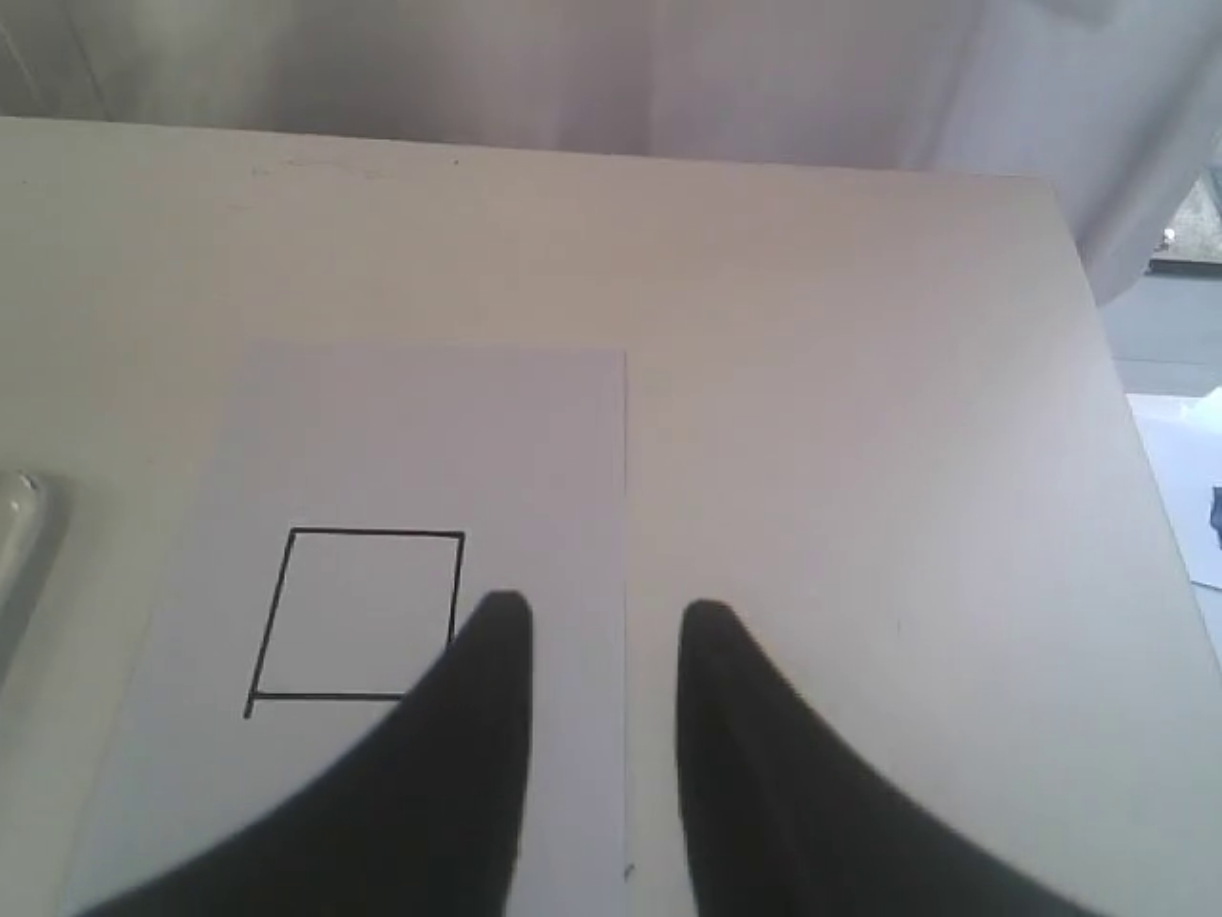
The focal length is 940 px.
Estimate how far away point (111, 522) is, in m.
0.474
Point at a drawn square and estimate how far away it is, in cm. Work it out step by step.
Location: (363, 612)
Opposite edges: (353, 700), (359, 528)
Apparent size = √((359 - 353)² + (700 - 528)²) = 172 px
Actual size ≈ 8.7 cm
Depth = focal length × actual size / apparent size = 940 × 8.7 / 172 = 47.5 cm
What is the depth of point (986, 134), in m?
0.720
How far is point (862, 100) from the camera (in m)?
0.694
